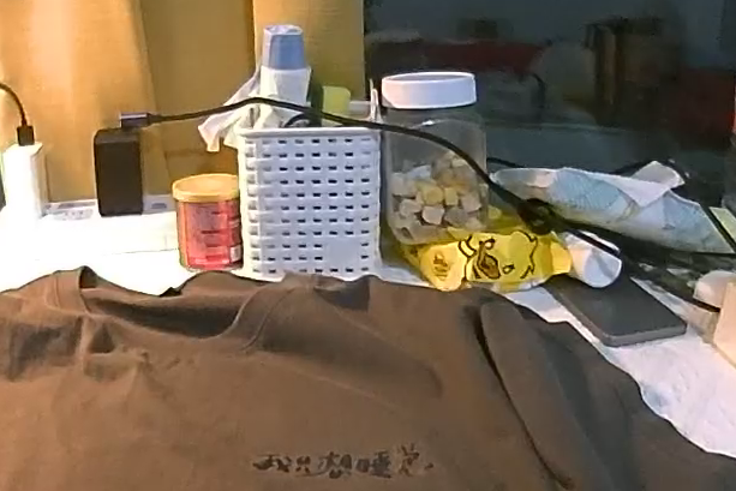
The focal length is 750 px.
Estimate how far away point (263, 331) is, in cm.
42.2
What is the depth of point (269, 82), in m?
0.494
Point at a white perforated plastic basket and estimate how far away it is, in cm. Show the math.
Location: (312, 183)
Edge pixels: (241, 202), (380, 202)
Apparent span = 380 − 241 = 139 px
Physical span ≈ 9.1 cm
Distance = focal length × physical span ÷ apparent span = 750 × 9.1 ÷ 139 = 49.1 cm
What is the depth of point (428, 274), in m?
0.514
